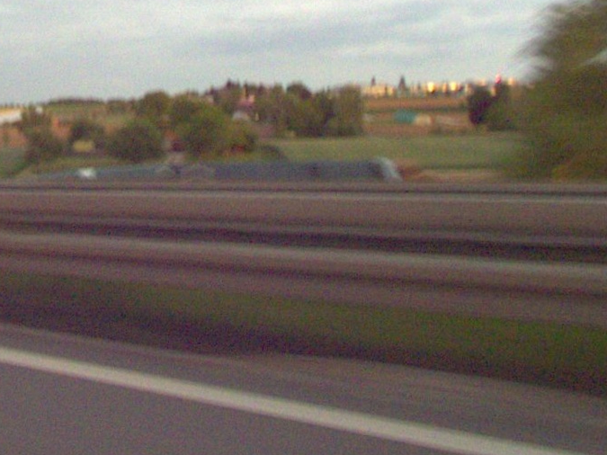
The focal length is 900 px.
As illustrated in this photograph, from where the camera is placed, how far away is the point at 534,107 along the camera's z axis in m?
46.4

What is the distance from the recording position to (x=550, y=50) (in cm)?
5184

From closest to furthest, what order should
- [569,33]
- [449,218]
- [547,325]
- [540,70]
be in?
1. [449,218]
2. [547,325]
3. [569,33]
4. [540,70]

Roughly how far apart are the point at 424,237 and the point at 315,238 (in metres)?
1.11

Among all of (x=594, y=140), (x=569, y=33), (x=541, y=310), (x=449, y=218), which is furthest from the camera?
(x=569, y=33)

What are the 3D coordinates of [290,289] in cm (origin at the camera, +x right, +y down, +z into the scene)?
(-13, 43, 669)

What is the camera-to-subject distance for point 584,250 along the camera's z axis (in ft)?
28.9

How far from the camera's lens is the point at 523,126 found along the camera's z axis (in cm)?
4750

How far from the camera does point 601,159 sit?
42669 millimetres

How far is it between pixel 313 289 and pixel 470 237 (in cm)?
298

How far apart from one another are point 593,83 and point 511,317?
142 ft

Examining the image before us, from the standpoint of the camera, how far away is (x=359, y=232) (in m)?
9.64

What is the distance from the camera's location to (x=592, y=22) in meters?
50.7

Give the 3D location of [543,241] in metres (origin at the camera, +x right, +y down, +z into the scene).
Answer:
(2.07, 0.10, 8.83)

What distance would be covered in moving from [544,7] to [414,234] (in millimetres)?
46900

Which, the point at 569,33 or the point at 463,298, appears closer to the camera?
the point at 463,298

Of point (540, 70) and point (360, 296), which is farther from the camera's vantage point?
point (540, 70)

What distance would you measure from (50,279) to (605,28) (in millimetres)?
45434

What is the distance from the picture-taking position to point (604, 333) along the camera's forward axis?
272 inches

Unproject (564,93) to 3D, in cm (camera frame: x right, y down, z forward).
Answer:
(1205, -636, 4699)

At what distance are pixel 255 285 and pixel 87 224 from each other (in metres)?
5.43

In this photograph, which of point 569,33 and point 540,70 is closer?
point 569,33

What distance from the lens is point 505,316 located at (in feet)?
20.9
